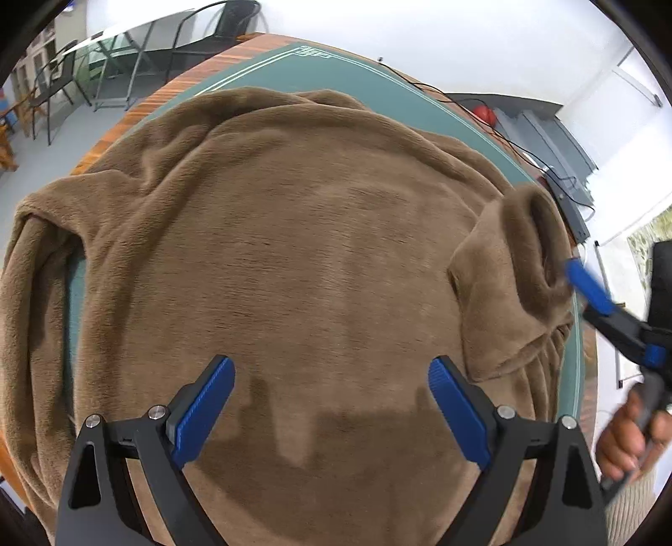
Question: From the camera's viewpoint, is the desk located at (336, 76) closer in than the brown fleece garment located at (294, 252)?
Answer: nope

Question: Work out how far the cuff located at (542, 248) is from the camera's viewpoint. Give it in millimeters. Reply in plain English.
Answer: It's 140 mm away.

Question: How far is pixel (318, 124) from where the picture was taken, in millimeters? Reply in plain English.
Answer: It's roughly 216 mm from the lens.

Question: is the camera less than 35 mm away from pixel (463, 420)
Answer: nope

